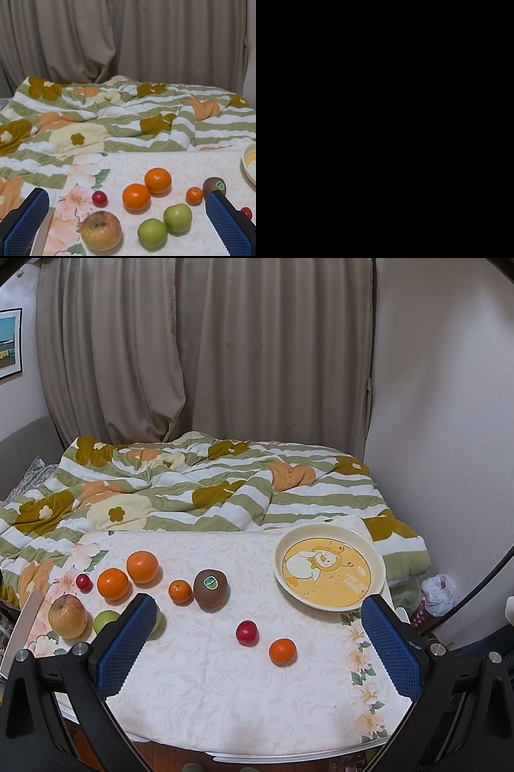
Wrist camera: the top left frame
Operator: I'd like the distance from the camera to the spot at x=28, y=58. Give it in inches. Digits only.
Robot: 53
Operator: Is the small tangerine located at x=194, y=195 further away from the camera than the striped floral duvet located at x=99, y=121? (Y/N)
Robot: N
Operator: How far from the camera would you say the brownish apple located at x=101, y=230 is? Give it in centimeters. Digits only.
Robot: 26
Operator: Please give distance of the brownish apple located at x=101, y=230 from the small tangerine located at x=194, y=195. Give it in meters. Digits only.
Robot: 0.20
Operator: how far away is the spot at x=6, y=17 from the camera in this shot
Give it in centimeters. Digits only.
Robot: 109
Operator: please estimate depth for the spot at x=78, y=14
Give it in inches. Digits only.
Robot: 45
